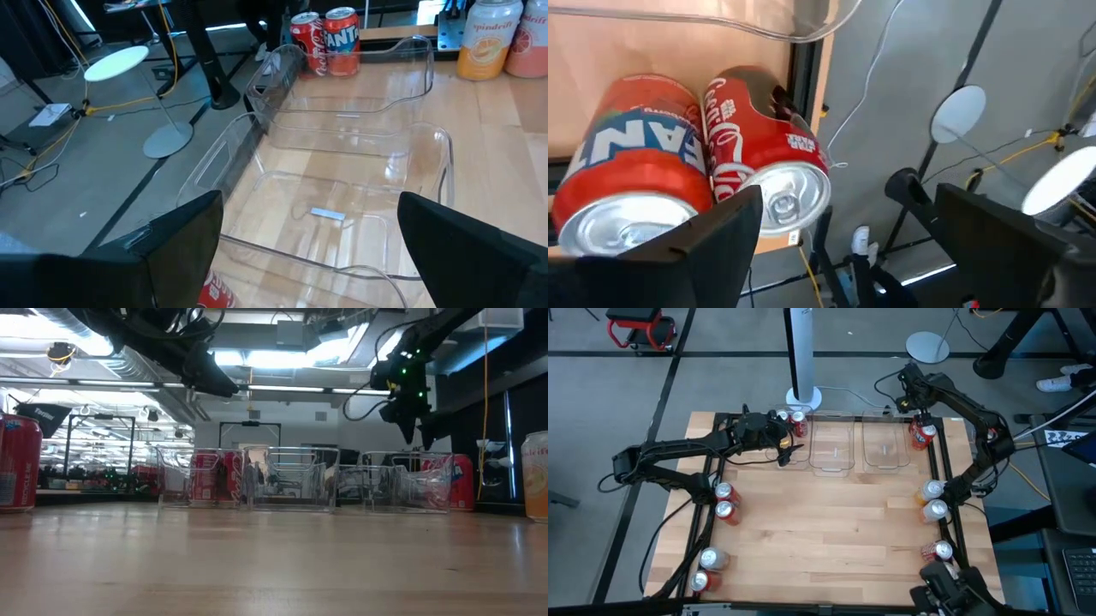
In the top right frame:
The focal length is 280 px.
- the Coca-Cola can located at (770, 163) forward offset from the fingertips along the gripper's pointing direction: 1.2 inches
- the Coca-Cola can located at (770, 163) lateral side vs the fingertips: left
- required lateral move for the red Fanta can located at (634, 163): left
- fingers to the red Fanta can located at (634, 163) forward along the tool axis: 0.7 inches
